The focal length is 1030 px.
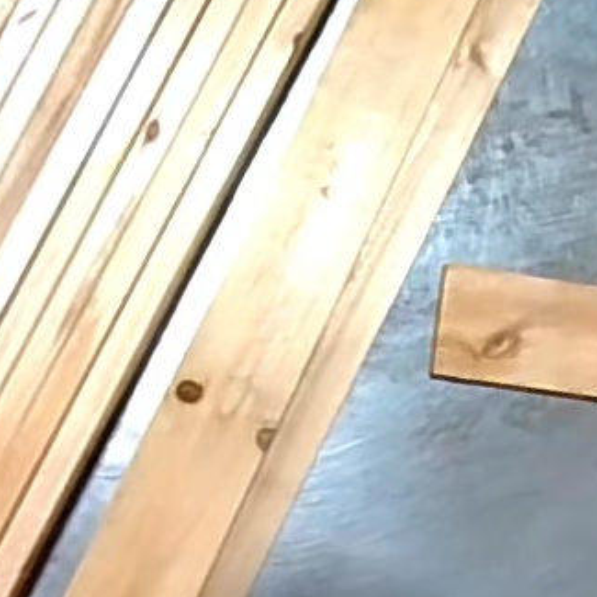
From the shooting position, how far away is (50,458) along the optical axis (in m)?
0.50

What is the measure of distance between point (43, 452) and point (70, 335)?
0.06m

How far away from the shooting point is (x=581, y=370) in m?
0.54

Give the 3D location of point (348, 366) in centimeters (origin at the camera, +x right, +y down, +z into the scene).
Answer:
(2.7, 3.6, 54.8)

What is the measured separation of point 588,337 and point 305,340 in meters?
0.15

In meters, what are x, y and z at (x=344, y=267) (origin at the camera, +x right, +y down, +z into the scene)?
(0.024, -0.016, 0.538)

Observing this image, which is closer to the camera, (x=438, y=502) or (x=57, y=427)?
(x=57, y=427)

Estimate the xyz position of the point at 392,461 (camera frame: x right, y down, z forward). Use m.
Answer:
(0.051, 0.088, 0.559)

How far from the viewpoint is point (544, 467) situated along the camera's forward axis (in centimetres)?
55.9

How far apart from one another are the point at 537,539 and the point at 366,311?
157 millimetres

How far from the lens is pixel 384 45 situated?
1.756ft

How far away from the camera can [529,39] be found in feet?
1.86

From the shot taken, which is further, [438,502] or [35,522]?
[438,502]

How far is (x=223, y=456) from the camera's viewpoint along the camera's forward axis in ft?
1.72

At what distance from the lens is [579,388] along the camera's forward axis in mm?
547

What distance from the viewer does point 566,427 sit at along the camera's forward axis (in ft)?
1.84

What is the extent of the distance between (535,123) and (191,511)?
277 millimetres

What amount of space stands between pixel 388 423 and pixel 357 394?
2.4 cm

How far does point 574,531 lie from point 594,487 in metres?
0.03

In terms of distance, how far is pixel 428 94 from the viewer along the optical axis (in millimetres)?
538
